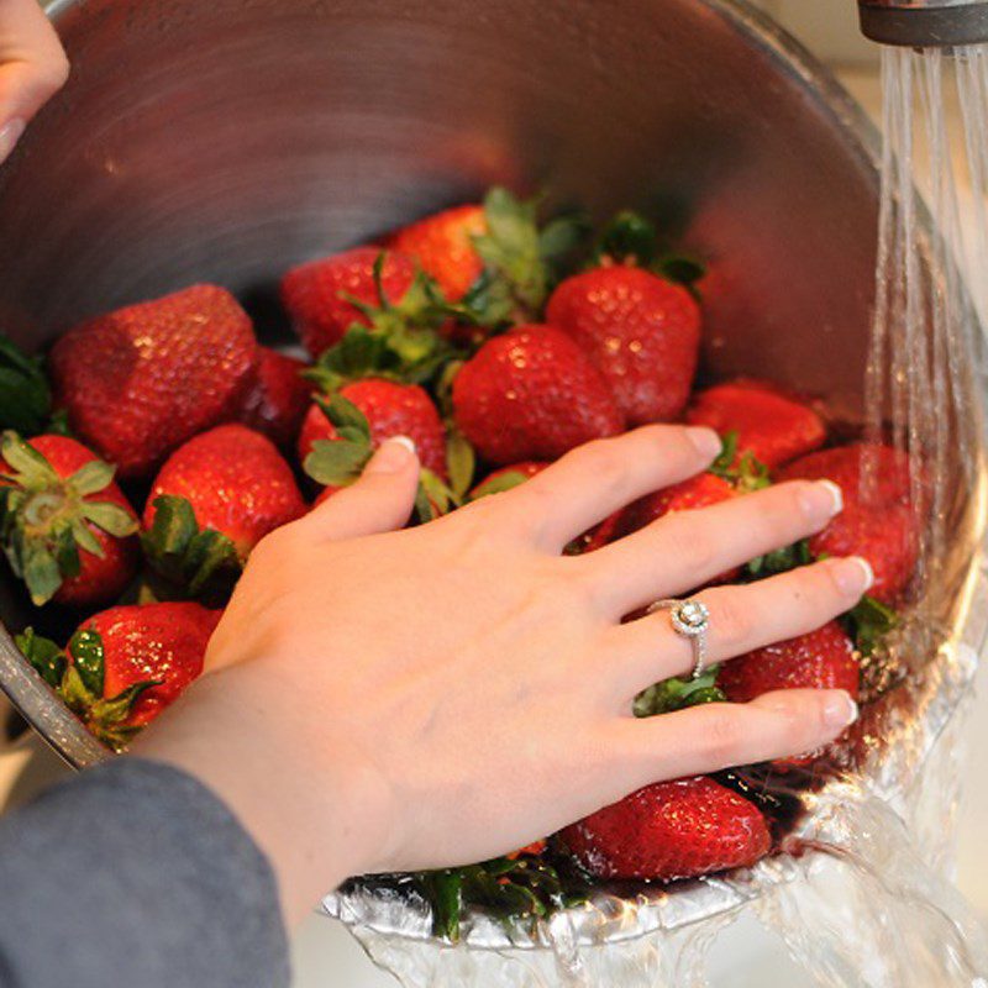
- does the camera sit more than 40cm from the red strawberry at (156, 374)
= yep
- How far from the camera would you say the spot at pixel (445, 793) is, in cm? Leave out the unit.
= 49.0
- is the spot at pixel (773, 520) further away than 70cm from cam
= nope
- Between the diamond engagement ring at (688, 626) and the red strawberry at (156, 374), how far is it, in cm? Leave out the unit.
= 16.9
- What distance separates the diamond engagement ring from the camera, in cm? Leave out the unit.
= 54.1
- Tell me the distance from the viewpoint to the spot at pixel (352, 569). Report lengths in cm. Leave out the unit.
= 51.8
- From the camera, how far is the spot at pixel (809, 621), in cm? Leave out the unit.
= 57.3
